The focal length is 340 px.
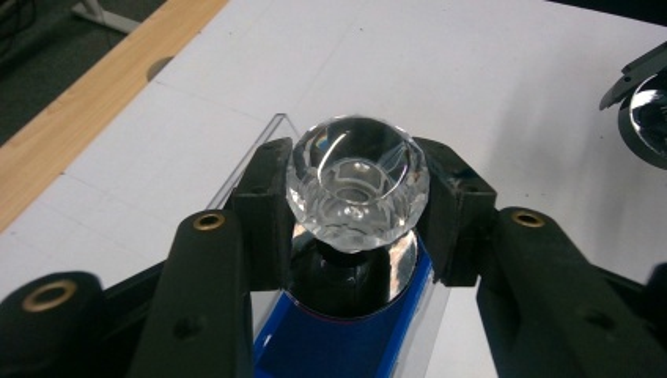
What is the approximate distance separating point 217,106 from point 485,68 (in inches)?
10.44

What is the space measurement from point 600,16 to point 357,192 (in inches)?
17.36

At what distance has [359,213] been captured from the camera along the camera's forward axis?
81 millimetres

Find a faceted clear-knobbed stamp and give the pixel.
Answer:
(359, 185)

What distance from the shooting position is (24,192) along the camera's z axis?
0.29 metres

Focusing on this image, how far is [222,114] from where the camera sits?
322 millimetres

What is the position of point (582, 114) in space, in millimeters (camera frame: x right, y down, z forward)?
(226, -68, 307)

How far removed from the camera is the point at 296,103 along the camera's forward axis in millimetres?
326

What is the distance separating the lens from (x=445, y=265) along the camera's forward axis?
8.2 centimetres

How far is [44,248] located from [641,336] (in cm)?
34.5

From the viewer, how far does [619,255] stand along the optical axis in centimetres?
24.7

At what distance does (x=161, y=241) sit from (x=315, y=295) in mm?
204

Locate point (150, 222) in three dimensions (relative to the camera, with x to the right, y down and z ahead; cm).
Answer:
(-14.7, 2.7, 27.1)

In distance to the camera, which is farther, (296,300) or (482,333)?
(482,333)

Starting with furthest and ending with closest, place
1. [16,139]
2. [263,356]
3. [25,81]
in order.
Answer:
1. [25,81]
2. [16,139]
3. [263,356]

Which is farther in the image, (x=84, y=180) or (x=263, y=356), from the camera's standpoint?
(x=84, y=180)

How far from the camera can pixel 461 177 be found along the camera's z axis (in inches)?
3.22

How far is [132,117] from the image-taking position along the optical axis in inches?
12.72
